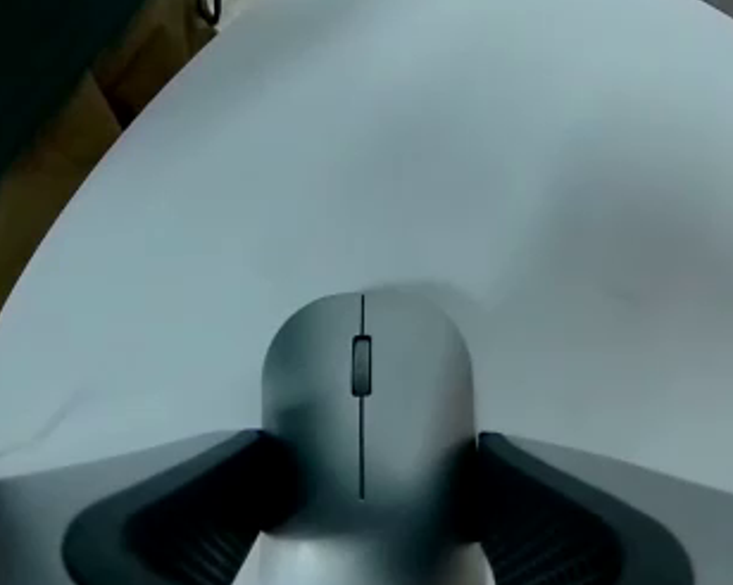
Q: From where the camera sits, does point (610, 284) lie nearer than point (151, 141)?
A: Yes
Q: Between point (158, 307) and the grey computer mouse at (362, 384), which is nearer the lens?
A: The grey computer mouse at (362, 384)
Q: Need the closer of point (284, 569) and point (496, 200) to the camera.
A: Point (284, 569)
